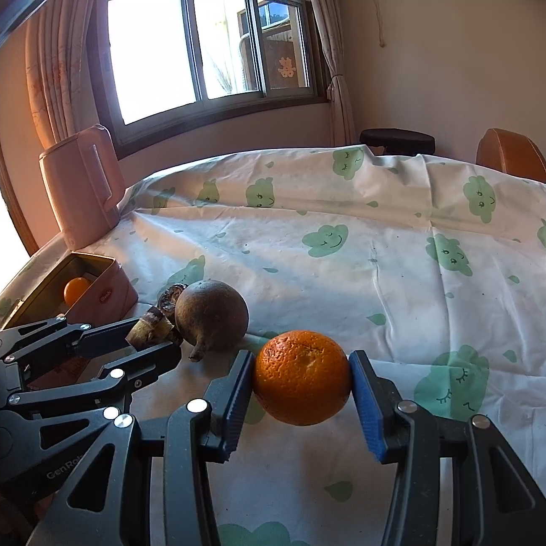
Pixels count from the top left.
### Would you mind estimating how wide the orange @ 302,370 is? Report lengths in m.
It's about 0.042 m across.

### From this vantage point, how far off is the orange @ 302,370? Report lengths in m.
About 0.100 m from the camera.

